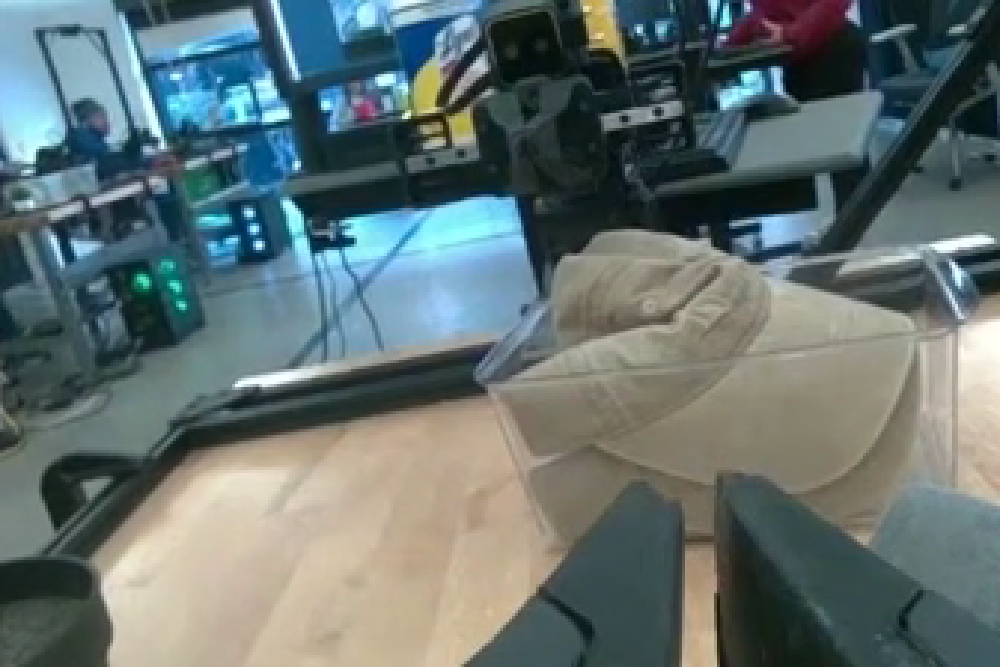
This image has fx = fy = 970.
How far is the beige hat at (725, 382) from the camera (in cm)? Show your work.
True size ≈ 20.6 cm
Edge pixels: (492, 387), (917, 378)
Apparent size = √((917 − 492)² + (387 − 378)²) = 425 px
Distance = focal length × true size ÷ apparent size = 970 × 20.6 ÷ 425 = 47.0 cm
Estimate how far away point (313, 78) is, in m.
1.317
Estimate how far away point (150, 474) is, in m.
0.738
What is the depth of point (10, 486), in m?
3.446
